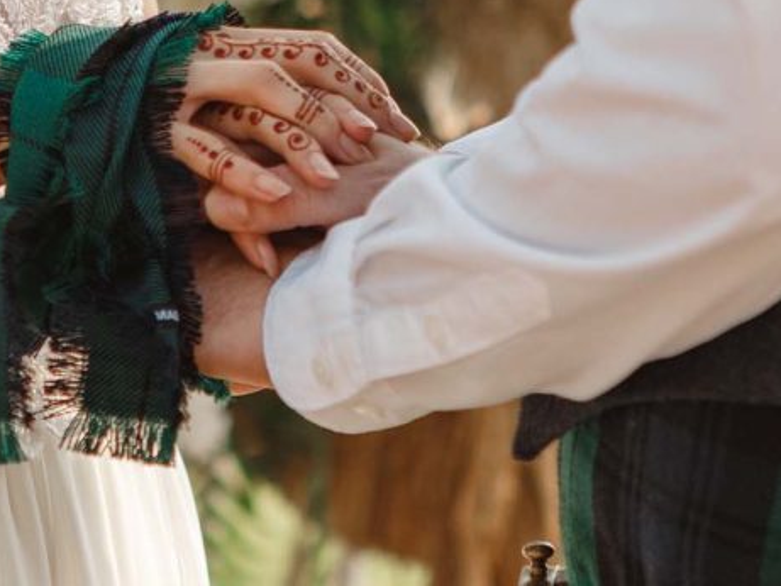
**What's the z-distance of the shirt cuff at (315, 327) from the camera? Answer in a sentence.**
The camera is 143 centimeters from the shirt cuff at (315, 327).

**What's the range from the camera to the green tartan cloth at (66, 259)? Tell me briefly.**
Estimated at 156 centimeters.

**In this picture, how far from the camera is the spot at pixel (178, 82)? Tell me briefly.**
156 centimeters.

**Please report the distance between the lens and the spot at pixel (719, 139). Answer in a sentence.**
The camera is 130 centimeters from the spot at pixel (719, 139).

